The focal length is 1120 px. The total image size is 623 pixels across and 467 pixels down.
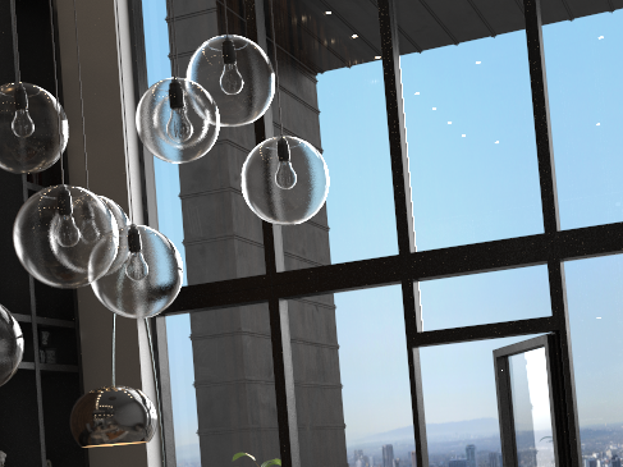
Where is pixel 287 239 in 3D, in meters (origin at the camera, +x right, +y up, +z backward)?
(-0.15, -0.05, -6.97)

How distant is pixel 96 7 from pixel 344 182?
1990 millimetres

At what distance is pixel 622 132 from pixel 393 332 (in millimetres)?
1711

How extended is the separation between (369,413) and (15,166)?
12.9 feet

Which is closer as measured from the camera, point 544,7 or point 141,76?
point 544,7

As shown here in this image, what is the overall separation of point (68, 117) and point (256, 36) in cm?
133

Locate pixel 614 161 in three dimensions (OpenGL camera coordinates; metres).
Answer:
(1.68, 0.39, -6.27)

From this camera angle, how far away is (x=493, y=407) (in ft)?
78.2

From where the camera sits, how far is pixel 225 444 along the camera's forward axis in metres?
6.92

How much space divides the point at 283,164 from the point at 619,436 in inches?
147

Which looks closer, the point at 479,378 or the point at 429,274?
the point at 429,274

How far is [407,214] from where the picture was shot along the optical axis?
658cm

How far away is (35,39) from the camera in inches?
296

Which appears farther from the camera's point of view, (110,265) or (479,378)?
(479,378)

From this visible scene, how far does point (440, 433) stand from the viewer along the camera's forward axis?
24074 millimetres

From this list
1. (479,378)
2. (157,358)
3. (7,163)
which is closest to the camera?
(7,163)

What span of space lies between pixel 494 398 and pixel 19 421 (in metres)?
18.3

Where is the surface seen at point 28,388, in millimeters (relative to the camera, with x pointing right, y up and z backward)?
(-1676, -919, -6644)

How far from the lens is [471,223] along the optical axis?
6532mm

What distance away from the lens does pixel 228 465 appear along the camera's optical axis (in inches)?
271

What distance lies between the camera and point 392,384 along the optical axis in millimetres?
6564

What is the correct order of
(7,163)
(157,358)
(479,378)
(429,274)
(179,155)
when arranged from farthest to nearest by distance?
(479,378) → (157,358) → (429,274) → (7,163) → (179,155)

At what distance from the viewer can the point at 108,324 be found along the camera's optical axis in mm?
7062
